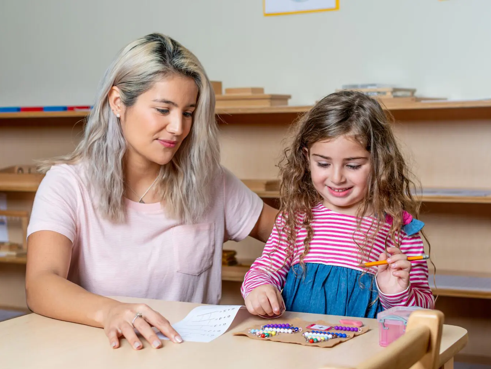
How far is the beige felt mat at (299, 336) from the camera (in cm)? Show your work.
Edge pixels: (233, 334), (368, 326)
Actual size ≈ 25.2 cm
Size in the image = √((368 - 233)² + (334 - 326)²) = 135 px
Focal length ≈ 630 px
Depth = focal length · actual size / size in the image = 630 · 25.2 / 135 = 117.6 cm
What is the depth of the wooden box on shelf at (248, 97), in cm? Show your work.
Edge pixels: (215, 98), (291, 96)
Actual size ≈ 32.7 cm
Size in the image = √((291 - 215)² + (98 - 96)²) = 76 px
Depth = focal length · actual size / size in the image = 630 · 32.7 / 76 = 271.1 cm
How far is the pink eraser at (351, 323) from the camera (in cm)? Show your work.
Edge pixels: (339, 321), (363, 324)
Actual size ≈ 4.9 cm
Size in the image = √((363 - 339)² + (324 - 321)²) = 24 px
Depth = focal length · actual size / size in the image = 630 · 4.9 / 24 = 128.6 cm
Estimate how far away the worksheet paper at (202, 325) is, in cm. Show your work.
Edge pixels: (184, 341), (232, 305)
Actual size ≈ 12.1 cm
Size in the image = √((232 - 184)² + (341 - 305)²) = 60 px
Depth = focal length · actual size / size in the image = 630 · 12.1 / 60 = 127.0 cm
